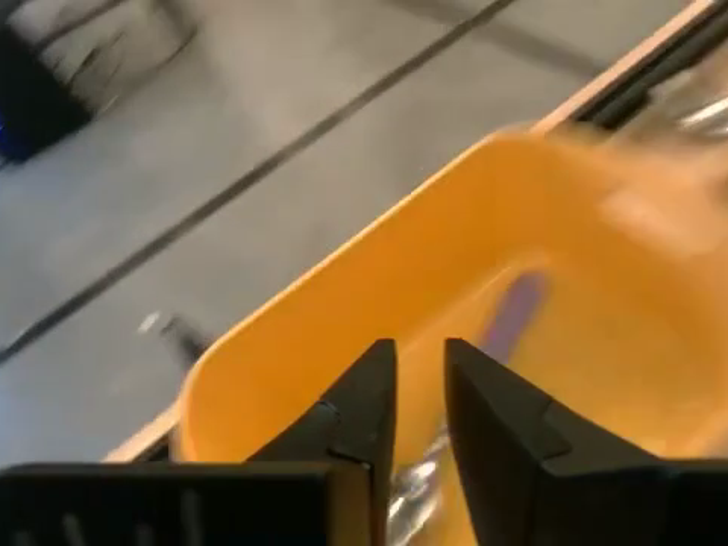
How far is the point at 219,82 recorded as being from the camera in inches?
87.94

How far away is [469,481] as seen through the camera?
83 mm

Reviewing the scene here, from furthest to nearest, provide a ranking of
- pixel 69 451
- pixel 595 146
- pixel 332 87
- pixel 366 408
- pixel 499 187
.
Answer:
pixel 332 87, pixel 69 451, pixel 499 187, pixel 595 146, pixel 366 408

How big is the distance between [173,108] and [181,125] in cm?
16.1

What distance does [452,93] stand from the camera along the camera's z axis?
5.709 ft

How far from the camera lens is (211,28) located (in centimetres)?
258.7

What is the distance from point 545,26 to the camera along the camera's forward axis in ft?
5.946

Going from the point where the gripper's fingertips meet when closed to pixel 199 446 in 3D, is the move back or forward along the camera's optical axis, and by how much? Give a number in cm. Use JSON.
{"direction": "forward", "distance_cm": 7.2}

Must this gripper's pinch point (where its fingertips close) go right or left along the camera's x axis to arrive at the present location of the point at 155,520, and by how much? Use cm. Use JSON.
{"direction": "left", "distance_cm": 2.8}

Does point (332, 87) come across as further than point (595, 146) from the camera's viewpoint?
Yes

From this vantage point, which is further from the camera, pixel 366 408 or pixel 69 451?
pixel 69 451

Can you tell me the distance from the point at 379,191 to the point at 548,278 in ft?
4.380

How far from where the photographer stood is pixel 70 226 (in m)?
1.916

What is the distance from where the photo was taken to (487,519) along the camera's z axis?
7.6 cm

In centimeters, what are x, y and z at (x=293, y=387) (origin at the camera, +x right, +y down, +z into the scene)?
(-3.2, 5.2, 22.5)

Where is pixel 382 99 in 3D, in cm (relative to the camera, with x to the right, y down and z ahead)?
(7.2, -64.7, 183.3)

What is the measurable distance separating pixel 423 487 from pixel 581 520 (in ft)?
0.557

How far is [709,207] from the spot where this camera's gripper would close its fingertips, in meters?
0.137

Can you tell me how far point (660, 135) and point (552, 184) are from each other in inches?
4.92

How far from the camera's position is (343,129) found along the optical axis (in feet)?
5.893

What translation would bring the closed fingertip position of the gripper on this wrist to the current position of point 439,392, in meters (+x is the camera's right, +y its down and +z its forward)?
(0.023, 0.038, 0.127)

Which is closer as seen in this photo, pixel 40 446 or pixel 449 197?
pixel 449 197

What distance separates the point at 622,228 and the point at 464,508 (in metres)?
0.139

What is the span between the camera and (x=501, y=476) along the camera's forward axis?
0.070 m

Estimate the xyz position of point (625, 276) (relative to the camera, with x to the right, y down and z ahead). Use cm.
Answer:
(12.2, 0.2, 22.5)

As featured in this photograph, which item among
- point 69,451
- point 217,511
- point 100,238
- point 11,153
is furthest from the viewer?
point 11,153

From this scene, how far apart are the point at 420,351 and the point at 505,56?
1.800 metres
